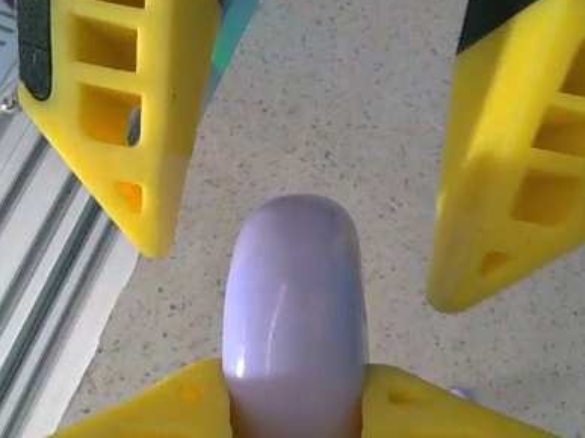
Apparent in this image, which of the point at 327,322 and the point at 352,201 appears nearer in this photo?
the point at 327,322

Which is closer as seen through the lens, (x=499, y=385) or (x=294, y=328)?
(x=294, y=328)

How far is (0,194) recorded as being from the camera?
1.200 ft

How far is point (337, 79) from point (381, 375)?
355mm

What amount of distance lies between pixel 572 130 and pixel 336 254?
0.153 ft

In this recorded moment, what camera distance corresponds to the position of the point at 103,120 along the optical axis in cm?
10.2

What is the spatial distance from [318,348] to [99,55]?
6.1cm

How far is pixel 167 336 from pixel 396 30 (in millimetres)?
273

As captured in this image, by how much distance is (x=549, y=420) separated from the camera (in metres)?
0.37

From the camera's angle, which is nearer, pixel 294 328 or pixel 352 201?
pixel 294 328

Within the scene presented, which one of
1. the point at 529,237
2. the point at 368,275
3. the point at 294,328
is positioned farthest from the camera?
the point at 368,275

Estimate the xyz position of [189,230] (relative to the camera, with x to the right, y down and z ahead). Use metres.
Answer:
(-0.065, 0.007, 0.374)

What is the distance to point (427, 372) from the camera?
366 millimetres

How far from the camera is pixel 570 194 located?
0.331 ft

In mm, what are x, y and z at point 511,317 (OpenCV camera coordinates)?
(140, 63, 383)

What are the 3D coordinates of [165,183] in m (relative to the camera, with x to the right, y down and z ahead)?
(-0.023, -0.006, 0.106)

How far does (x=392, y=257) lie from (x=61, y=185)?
21.6 cm

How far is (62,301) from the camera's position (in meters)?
0.35

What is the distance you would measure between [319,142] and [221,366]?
32.3cm

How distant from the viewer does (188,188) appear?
382 mm

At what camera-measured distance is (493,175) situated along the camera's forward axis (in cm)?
9.9

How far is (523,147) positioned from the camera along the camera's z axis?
9.7 centimetres

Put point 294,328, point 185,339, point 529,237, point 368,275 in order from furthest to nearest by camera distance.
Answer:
point 368,275 > point 185,339 > point 529,237 > point 294,328
